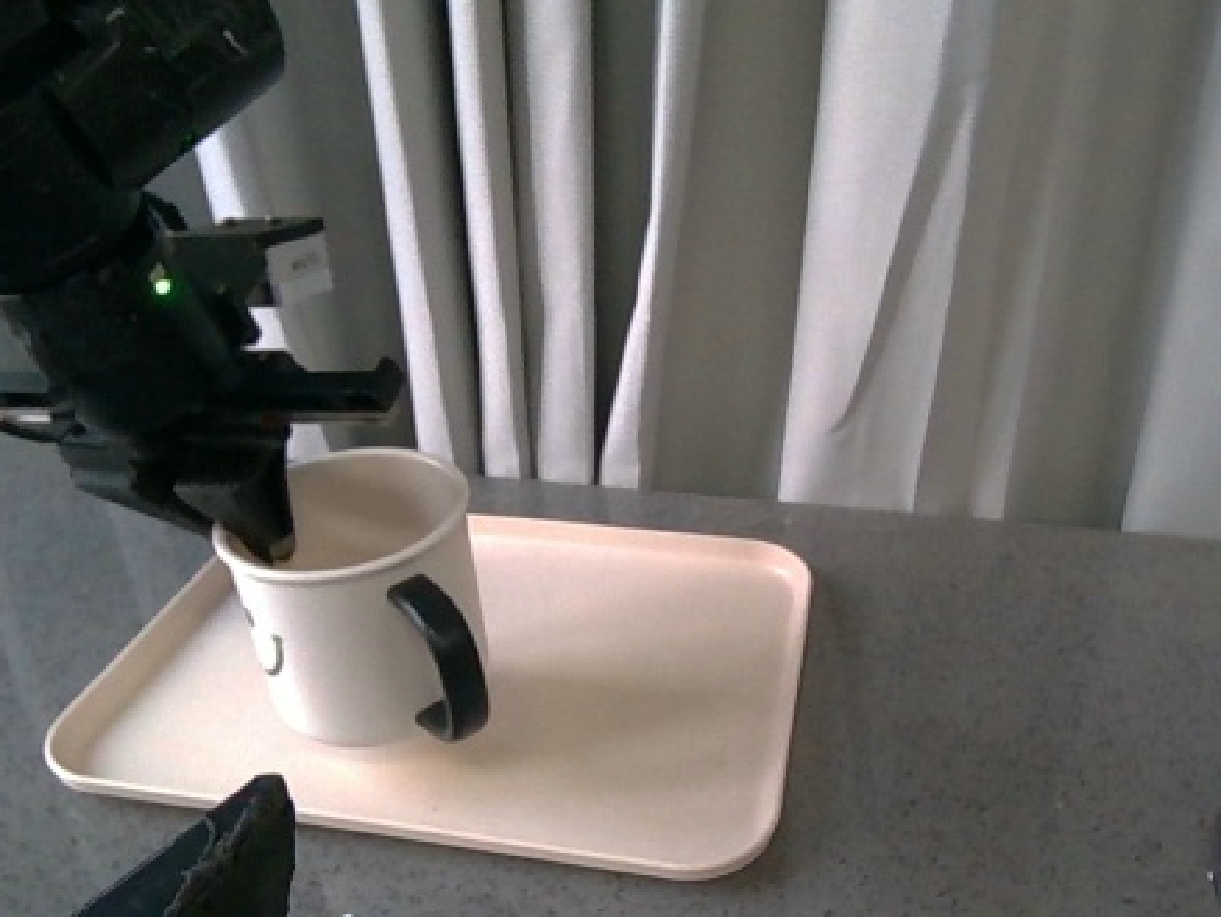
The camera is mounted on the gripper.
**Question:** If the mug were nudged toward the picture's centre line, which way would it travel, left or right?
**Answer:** right

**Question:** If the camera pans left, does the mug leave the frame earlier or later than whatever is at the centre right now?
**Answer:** later

